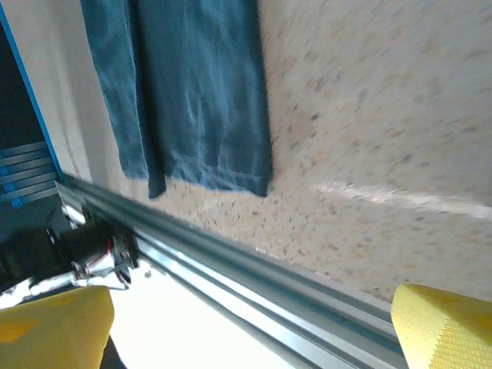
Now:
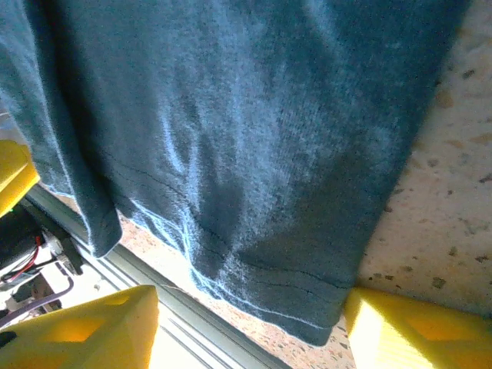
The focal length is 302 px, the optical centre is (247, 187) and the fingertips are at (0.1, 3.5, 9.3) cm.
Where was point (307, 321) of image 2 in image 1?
[252, 175]
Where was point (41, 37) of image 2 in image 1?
[137, 71]
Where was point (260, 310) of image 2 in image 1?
[234, 173]
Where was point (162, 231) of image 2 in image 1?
[187, 172]
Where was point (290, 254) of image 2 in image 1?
[242, 134]
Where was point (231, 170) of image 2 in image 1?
[214, 105]
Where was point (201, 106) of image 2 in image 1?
[200, 81]
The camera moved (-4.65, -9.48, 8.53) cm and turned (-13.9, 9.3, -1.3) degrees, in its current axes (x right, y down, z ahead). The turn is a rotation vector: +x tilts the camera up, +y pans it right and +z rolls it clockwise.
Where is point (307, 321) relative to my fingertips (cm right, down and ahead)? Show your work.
In image 1: (252, 175)
Lens distortion: small
Corrected for the turn = (252, 175) rotated by (13.9, -9.3, 1.3) degrees = (203, 98)
Shift in y = 98 - 321 = -223 px
Pixels from centre = 98 - 187 = -89 px
Depth = (focal length * move down - pixels from centre * move ahead) / shift = (302 * (-9.48) - (-89) * 8.53) / (-223) = (-2862.96 - (-759.17)) / (-223) = -2103.79 / (-223) = 9.4 cm
Right of the camera = (x - centre x) * depth / focal length = (307 - 247) * 9.4 / 302 = 1.9 cm
Down from the camera = (y - centre y) * depth / focal length = (321 - 187) * 9.4 / 302 = 4.2 cm
Offset = (right, down, depth) - fingertips = (1.9, 4.2, 9.4) - (0.1, 3.5, 9.3) = (1.8, 0.7, 0.1) cm
Between the fingers? yes
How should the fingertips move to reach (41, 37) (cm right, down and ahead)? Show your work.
In image 1: (137, 71)
Lens distortion: small
Corrected for the turn = (137, 71) rotated by (13.9, -9.3, 1.3) degrees = (60, -43)
Shift in y = -43 - 37 = -80 px
Pixels from centre = -43 - 187 = -230 px
Depth = (focal length * move down - pixels from centre * move ahead) / shift = (302 * (-9.48) - (-230) * 8.53) / (-80) = (-2862.96 - (-1961.9)) / (-80) = -901.06 / (-80) = 11.3 cm
Right of the camera ≈ -7.8 cm
Down from the camera ≈ -5.8 cm
Offset = (right, down, depth) - fingertips = (-7.8, -5.8, 11.3) - (0.1, 3.5, 9.3) = (-7.9, -9.3, 2.0) cm
Between the fingers? no
